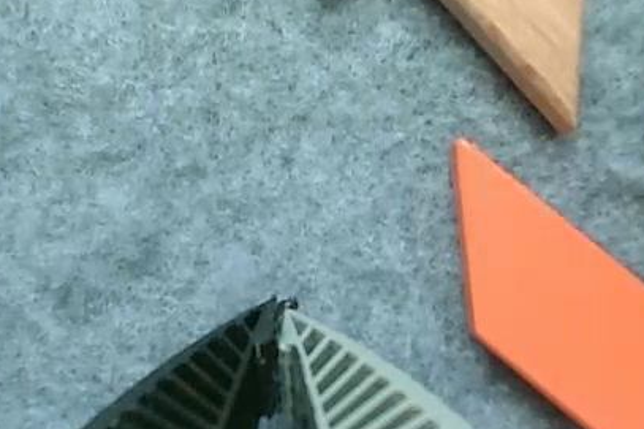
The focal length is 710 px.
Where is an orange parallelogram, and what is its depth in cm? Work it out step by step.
Pixel: (581, 326)
Opposite edges: (533, 385), (627, 270)
Apparent size = √((627 − 533)² + (385 − 270)²) = 149 px
Actual size ≈ 2.5 cm
Depth = focal length × actual size ÷ apparent size = 710 × 2.5 ÷ 149 = 11.9 cm
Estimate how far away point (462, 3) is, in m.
0.125
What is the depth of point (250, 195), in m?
0.133
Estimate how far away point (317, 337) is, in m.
0.117
